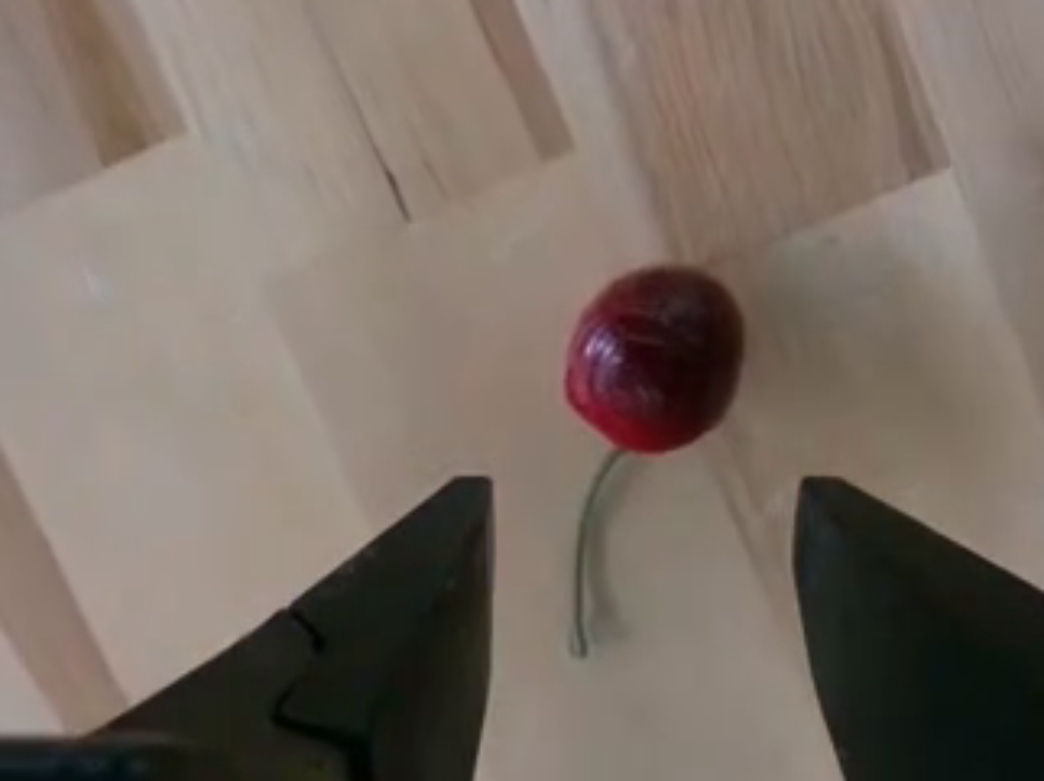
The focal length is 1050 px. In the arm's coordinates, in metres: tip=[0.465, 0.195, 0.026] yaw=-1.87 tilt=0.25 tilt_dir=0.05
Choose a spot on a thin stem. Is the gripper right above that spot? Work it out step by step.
Thin stem: at (585, 520)
Where the gripper would land: (664, 460)
Gap right in the picture ~ -0.011 m
Gap up in the picture ~ -0.009 m
Picture right, in the arm's axes = (cos(yaw), sin(yaw)) = (cos(-1.87), sin(-1.87)) = (-0.295, -0.956)
Picture up, in the arm's axes = (-sin(yaw), cos(yaw)) = (0.956, -0.295)
Move = gap right * picture right + gap up * picture up = -0.011 * (-0.295, -0.956) + (-0.009) * (0.956, -0.295) = (-0.005, 0.013) m
Goal = tip + move = (0.465, 0.195) + (-0.005, 0.013) = (0.460, 0.208) m
Distance to move = sqrt((-0.005)**2 + 0.013**2) = 0.014 m
Lined up (within 0.02 m)? 0.014 < 0.02, so yes
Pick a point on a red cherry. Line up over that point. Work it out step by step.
Red cherry: at (659, 335)
Where the gripper would land: (664, 460)
Gap right in the picture ~ -0.001 m
Gap up in the picture ~ 0.020 m
Picture right, in the arm's axes = (cos(yaw), sin(yaw)) = (cos(-1.87), sin(-1.87)) = (-0.295, -0.956)
Picture up, in the arm's axes = (-sin(yaw), cos(yaw)) = (0.956, -0.295)
Move = gap right * picture right + gap up * picture up = -0.001 * (-0.295, -0.956) + 0.020 * (0.956, -0.295) = (0.019, -0.005) m
Goal = tip + move = (0.465, 0.195) + (0.019, -0.005) = (0.484, 0.190) m
Distance to move = sqrt(0.019**2 + (-0.005)**2) = 0.01965 m
Lined up before the move (within 0.02 m)? 0.01965 < 0.02, so yes
